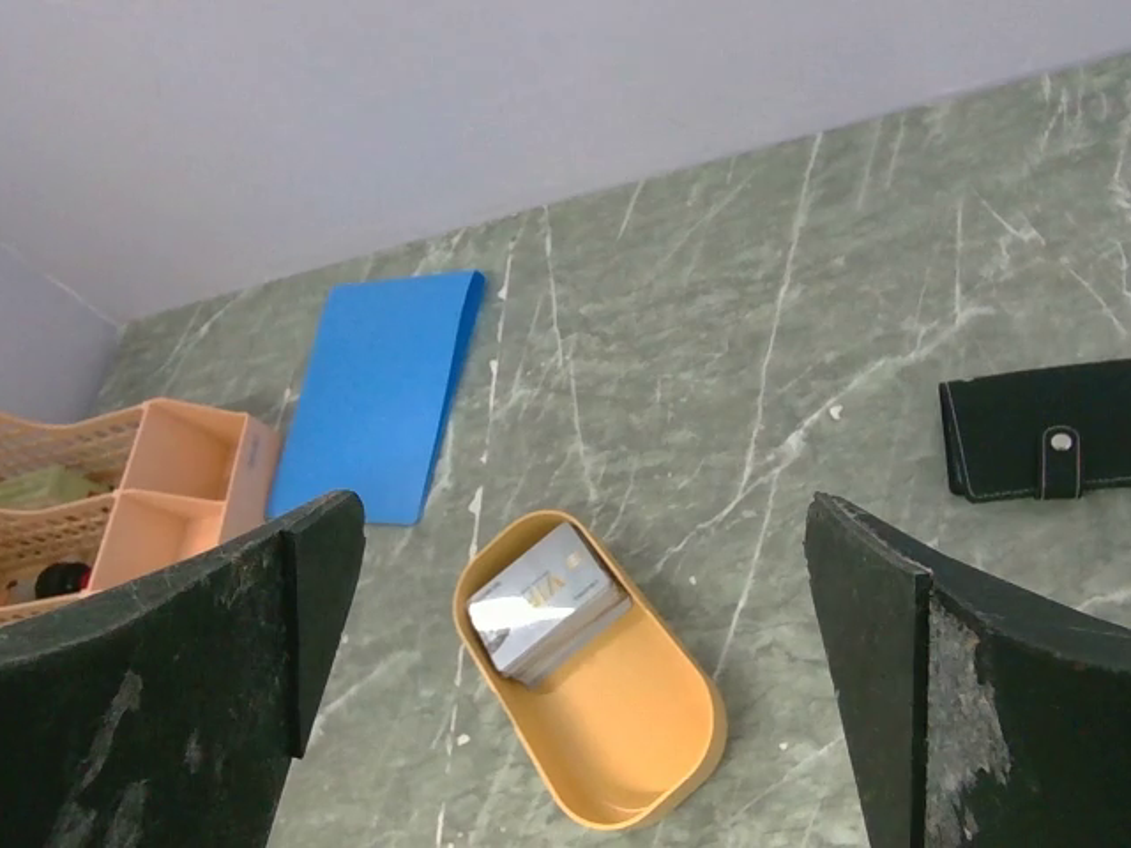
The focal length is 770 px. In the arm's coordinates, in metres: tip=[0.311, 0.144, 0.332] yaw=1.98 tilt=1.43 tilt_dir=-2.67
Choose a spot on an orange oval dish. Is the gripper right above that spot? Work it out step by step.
Orange oval dish: at (621, 723)
Going straight down, the gripper lands at: (828, 749)
Gap right in the picture ~ -0.116 m
Gap up in the picture ~ 0.019 m
Picture right, in the arm's axes = (cos(yaw), sin(yaw)) = (cos(1.98), sin(1.98)) = (-0.398, 0.917)
Picture up, in the arm's axes = (-sin(yaw), cos(yaw)) = (-0.917, -0.398)
Move = gap right * picture right + gap up * picture up = -0.116 * (-0.398, 0.917) + 0.019 * (-0.917, -0.398) = (0.029, -0.114) m
Target = tip + move = (0.311, 0.144) + (0.029, -0.114) = (0.340, 0.030) m
Distance to move = sqrt(0.029**2 + (-0.114)**2) = 0.118 m
Lined up (within 0.02 m)? 0.118 >= 0.02, so no
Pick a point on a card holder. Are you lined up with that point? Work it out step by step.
Card holder: at (1057, 431)
Going straight down, the gripper lands at: (828, 749)
Gap right in the picture ~ 0.147 m
Gap up in the picture ~ 0.151 m
Picture right, in the arm's axes = (cos(yaw), sin(yaw)) = (cos(1.98), sin(1.98)) = (-0.398, 0.917)
Picture up, in the arm's axes = (-sin(yaw), cos(yaw)) = (-0.917, -0.398)
Move = gap right * picture right + gap up * picture up = 0.147 * (-0.398, 0.917) + 0.151 * (-0.917, -0.398) = (-0.197, 0.075) m
Target = tip + move = (0.311, 0.144) + (-0.197, 0.075) = (0.114, 0.219) m
Distance to move = sqrt((-0.197)**2 + 0.075**2) = 0.211 m
Lined up (within 0.02 m)? 0.211 >= 0.02, so no
